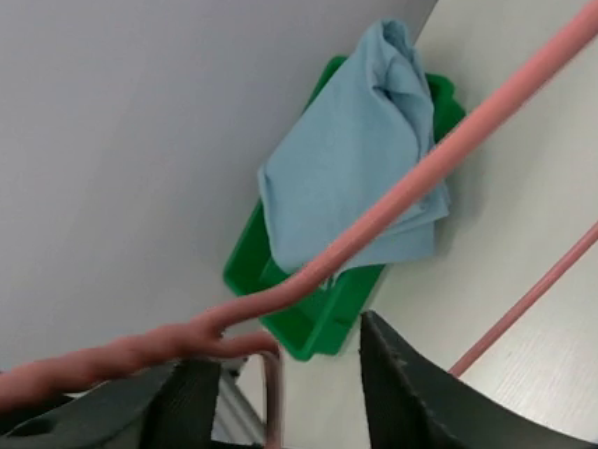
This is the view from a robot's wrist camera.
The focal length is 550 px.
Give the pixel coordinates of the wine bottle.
No wine bottle visible.
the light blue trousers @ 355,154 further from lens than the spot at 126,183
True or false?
False.
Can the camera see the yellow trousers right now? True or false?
False.
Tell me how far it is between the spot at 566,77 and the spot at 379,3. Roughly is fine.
13 in.
